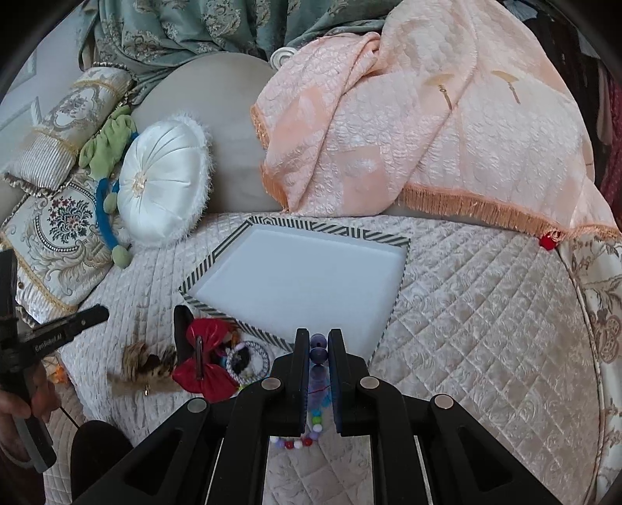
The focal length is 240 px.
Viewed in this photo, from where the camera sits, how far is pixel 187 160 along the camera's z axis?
1.560 ft

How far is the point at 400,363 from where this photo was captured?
0.841 ft

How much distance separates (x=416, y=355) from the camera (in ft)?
0.850

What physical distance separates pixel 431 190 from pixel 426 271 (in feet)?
0.542

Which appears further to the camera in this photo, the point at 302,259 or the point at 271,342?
the point at 302,259

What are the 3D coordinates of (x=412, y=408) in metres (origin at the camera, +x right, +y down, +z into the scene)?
(0.031, 0.041, 0.062)

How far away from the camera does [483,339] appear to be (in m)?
0.249

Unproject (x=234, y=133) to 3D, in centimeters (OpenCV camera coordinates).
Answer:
(-19.7, -35.9, 50.7)

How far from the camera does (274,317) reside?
33.5 centimetres

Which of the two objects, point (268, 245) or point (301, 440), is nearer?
point (301, 440)

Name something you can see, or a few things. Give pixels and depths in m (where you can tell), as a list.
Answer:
- red satin bow clip (208, 365): 0.258 m
- leopard-print fabric hair bow (142, 367): 0.278 m
- cream quilted bedspread (485, 310): 0.276 m
- peach fringed throw (446, 136): 0.325 m
- round white satin cushion (163, 182): 0.475 m
- purple beaded bracelet (318, 351)

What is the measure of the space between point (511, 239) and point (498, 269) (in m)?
0.128

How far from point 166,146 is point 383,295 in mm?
595

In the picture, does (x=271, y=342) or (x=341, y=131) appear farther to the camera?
(x=341, y=131)

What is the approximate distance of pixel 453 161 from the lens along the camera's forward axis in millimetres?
345

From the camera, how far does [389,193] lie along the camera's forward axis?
42.5cm

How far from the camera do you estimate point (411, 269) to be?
361 millimetres

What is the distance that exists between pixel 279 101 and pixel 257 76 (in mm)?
120
